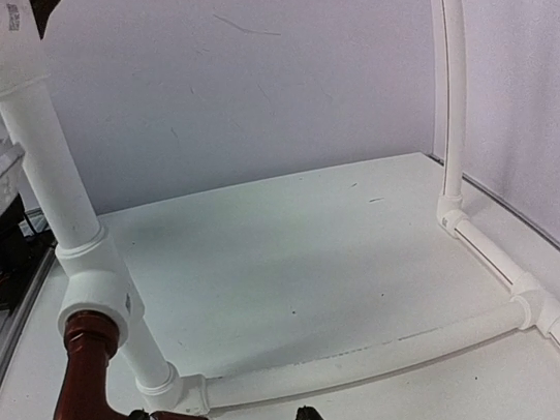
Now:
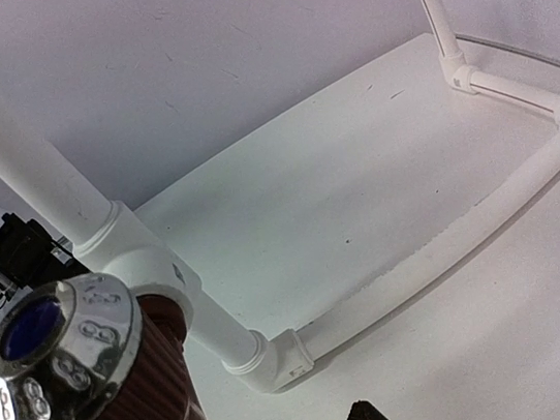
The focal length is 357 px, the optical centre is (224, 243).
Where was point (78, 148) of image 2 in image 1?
[78, 135]
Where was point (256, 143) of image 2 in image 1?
[237, 196]
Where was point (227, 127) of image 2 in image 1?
[217, 171]
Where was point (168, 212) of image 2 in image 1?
[137, 227]
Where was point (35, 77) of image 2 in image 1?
[69, 54]
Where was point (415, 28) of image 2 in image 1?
[415, 145]
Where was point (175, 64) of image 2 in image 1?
[194, 98]
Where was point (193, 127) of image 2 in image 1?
[187, 160]
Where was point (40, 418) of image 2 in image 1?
moved
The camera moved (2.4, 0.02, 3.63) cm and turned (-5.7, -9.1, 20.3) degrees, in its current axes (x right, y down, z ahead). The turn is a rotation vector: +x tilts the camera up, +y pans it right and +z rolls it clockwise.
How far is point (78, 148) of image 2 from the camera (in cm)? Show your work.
Same point in image 1: (78, 135)
Lens distortion: too large to triangulate
Depth ≈ 58.5 cm
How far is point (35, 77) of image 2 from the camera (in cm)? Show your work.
Same point in image 1: (69, 54)
Lens distortion: too large to triangulate
Depth ≈ 50.0 cm
